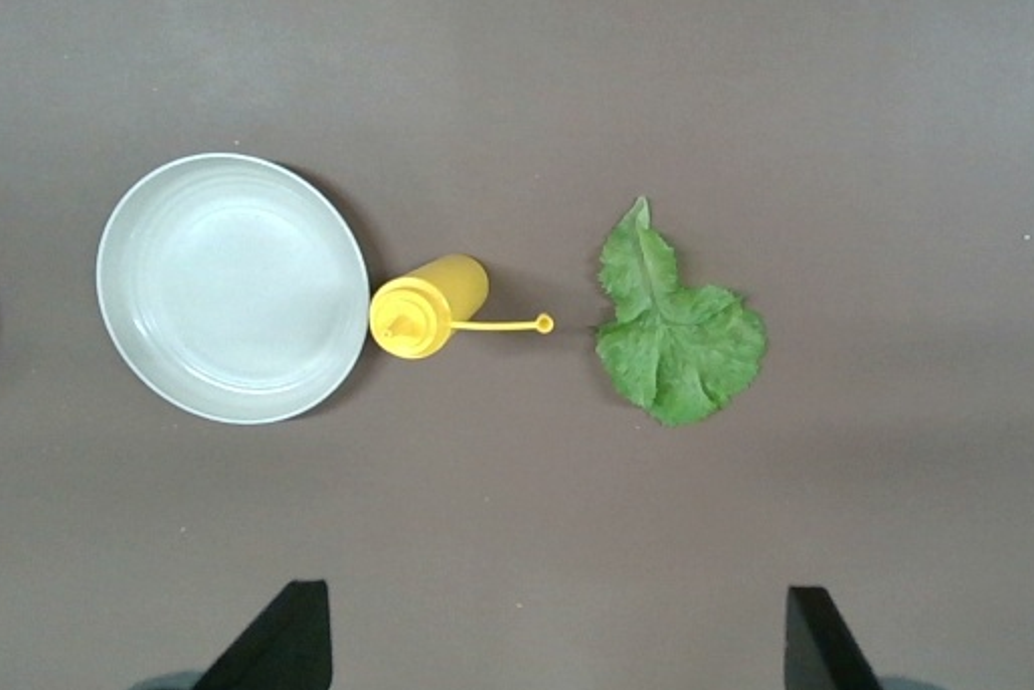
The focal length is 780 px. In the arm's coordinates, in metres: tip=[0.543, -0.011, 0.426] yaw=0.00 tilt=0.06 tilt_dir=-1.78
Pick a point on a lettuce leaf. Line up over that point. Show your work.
Lettuce leaf: pixel (680, 349)
Going straight down, the gripper lands at: (603, 301)
Error right in the image ≈ 0.057 m
Error up in the image ≈ -0.035 m
Image right, in the arm's axes = (cos(yaw), sin(yaw)) = (cos(0.00), sin(0.00)) = (1.000, 0.000)
Image up, in the arm's axes = (-sin(yaw), cos(yaw)) = (0.000, 1.000)
Move = error right * image right + error up * image up = 0.057 * (1.000, 0.000) + (-0.035) * (0.000, 1.000) = (0.057, -0.035) m
Target = tip + move = (0.543, -0.011) + (0.057, -0.035) = (0.600, -0.046) m
Length of the move = sqrt(0.057^2 + (-0.035)^2) = 0.067 m
Lined up before moving (within 0.02 m)? 0.067 >= 0.02, so no
